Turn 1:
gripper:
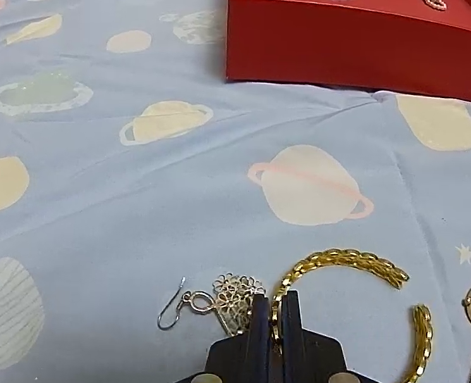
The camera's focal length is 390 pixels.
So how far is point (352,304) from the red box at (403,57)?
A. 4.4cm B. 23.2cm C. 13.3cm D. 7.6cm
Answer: C.
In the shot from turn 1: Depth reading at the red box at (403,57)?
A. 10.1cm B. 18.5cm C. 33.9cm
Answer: B.
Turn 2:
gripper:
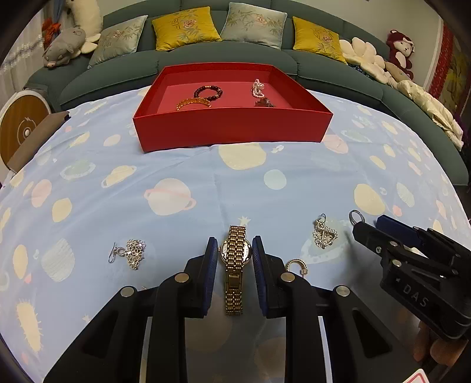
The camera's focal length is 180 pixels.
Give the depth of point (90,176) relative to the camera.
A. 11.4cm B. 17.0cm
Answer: B.
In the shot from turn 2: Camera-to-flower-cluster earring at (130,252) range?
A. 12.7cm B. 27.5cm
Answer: A.
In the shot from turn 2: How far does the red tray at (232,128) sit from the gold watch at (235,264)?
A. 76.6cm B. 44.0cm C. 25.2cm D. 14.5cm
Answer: D.
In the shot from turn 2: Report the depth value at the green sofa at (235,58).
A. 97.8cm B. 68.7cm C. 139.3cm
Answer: B.
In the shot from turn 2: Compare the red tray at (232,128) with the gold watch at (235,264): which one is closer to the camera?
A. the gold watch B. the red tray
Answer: A.
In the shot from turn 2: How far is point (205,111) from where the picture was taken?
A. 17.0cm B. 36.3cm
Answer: A.
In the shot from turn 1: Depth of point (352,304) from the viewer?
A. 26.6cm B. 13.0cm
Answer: B.
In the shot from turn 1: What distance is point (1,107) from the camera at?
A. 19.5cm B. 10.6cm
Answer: A.
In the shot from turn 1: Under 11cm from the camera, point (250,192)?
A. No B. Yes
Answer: A.
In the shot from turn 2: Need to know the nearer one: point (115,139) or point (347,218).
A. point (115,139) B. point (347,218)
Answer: B.
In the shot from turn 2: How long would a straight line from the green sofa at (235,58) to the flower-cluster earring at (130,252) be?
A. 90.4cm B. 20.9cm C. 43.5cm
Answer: A.
